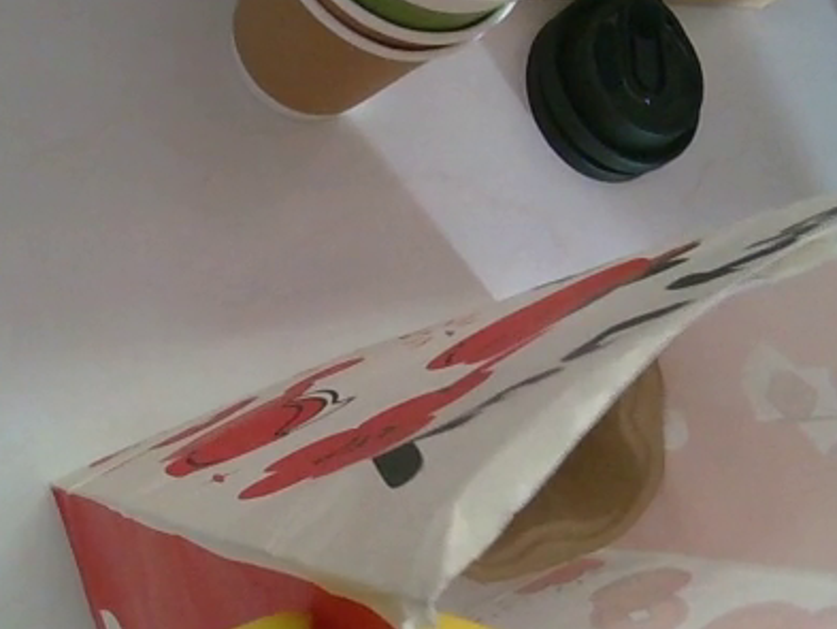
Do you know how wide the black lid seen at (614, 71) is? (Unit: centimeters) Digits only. 8.5
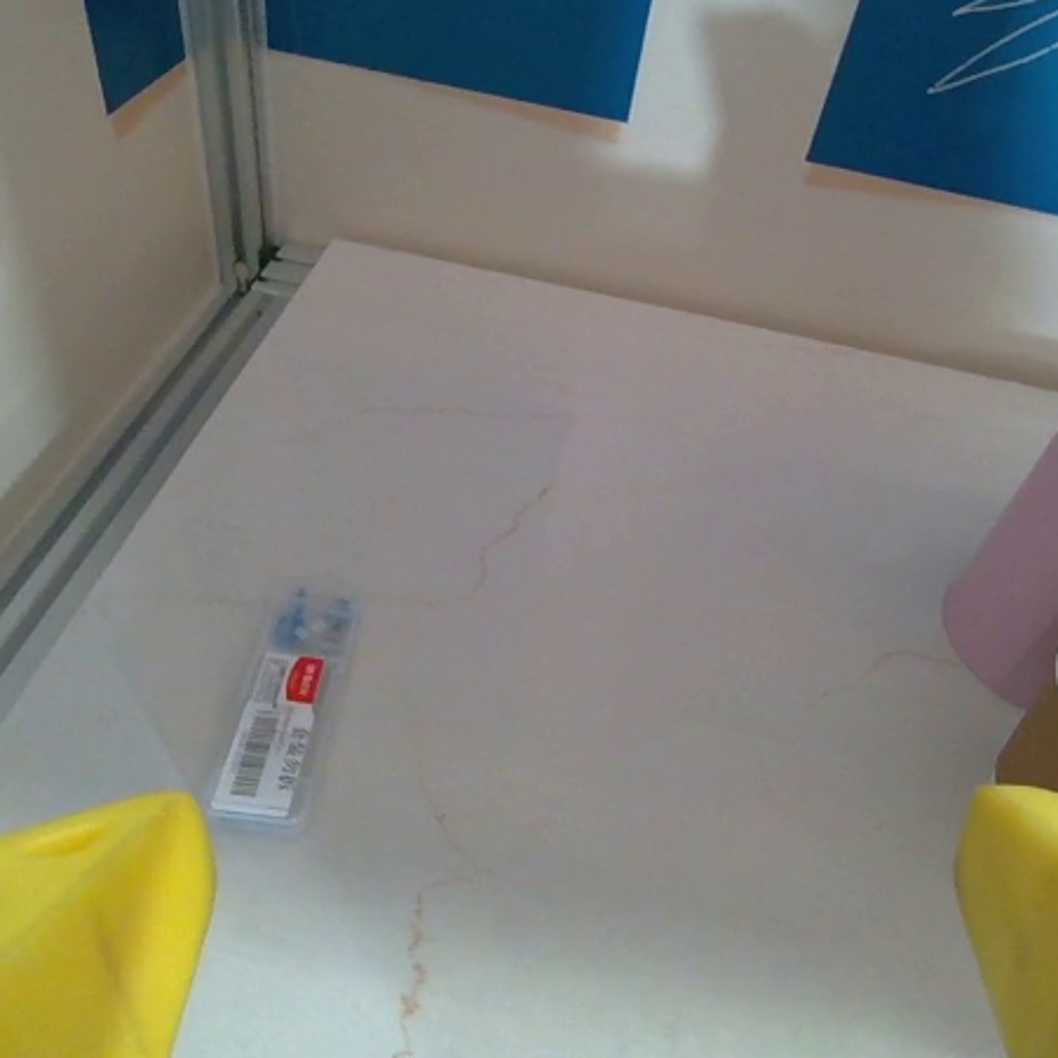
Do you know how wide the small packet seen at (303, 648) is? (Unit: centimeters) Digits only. 3.2
